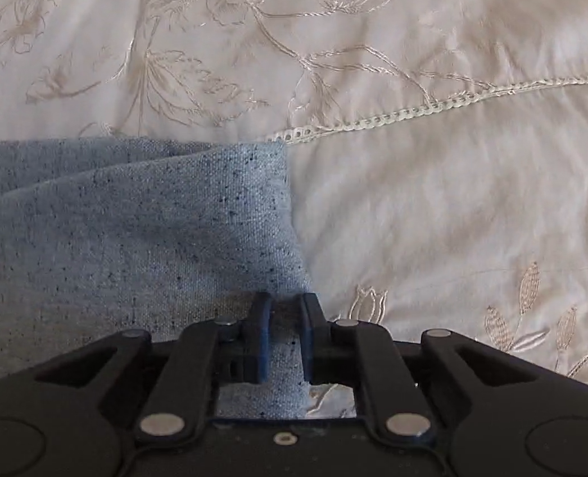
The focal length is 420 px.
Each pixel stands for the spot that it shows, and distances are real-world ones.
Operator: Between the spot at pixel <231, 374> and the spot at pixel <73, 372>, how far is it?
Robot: 3.9cm
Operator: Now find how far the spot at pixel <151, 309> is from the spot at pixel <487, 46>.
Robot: 19.6cm
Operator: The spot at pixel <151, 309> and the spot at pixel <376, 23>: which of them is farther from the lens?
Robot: The spot at pixel <376, 23>
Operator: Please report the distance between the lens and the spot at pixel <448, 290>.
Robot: 15.6cm
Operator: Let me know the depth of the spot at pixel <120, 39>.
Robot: 23.0cm
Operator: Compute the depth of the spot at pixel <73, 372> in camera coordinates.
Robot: 7.5cm
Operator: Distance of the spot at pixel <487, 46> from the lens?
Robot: 17.7cm
